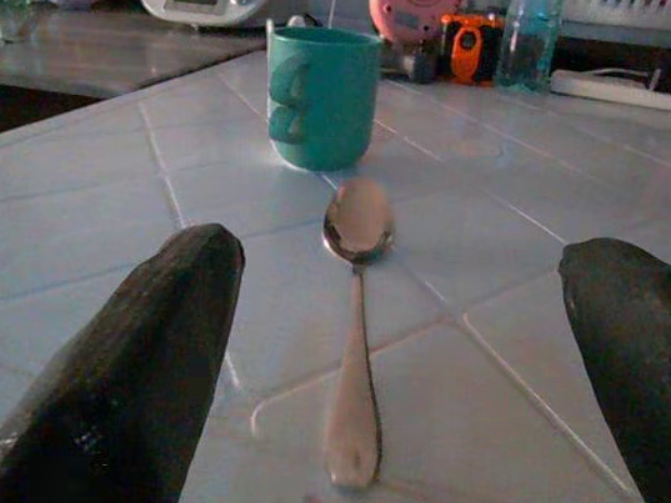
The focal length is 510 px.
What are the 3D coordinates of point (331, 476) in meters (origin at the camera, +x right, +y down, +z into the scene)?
(-0.001, 0.069, 0.157)

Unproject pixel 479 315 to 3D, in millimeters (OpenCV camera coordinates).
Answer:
(66, 29, 233)

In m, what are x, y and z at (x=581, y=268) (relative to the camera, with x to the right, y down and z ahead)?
(0.046, 0.003, 0.094)

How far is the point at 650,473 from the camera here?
74 mm

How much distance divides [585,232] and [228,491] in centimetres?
26.2

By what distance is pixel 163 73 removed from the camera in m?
0.616

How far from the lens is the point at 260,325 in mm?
216

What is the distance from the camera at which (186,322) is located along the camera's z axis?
0.242 ft

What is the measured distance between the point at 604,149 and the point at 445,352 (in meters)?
0.359

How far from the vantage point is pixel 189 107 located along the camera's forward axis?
49.3 centimetres

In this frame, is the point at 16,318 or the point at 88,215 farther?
the point at 88,215

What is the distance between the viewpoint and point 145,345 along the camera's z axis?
0.211ft

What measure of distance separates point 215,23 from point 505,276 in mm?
785

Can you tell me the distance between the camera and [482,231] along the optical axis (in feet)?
1.003

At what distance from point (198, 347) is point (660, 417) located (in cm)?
6.8

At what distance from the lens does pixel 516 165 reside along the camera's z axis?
0.410m

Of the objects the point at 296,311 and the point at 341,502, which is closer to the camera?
the point at 341,502

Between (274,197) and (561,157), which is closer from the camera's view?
(274,197)

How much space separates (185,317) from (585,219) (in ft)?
1.046

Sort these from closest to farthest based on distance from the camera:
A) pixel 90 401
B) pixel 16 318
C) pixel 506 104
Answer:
pixel 90 401
pixel 16 318
pixel 506 104

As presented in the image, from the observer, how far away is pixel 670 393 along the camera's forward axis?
69 millimetres

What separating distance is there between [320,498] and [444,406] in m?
0.058

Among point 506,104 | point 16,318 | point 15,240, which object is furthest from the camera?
point 506,104
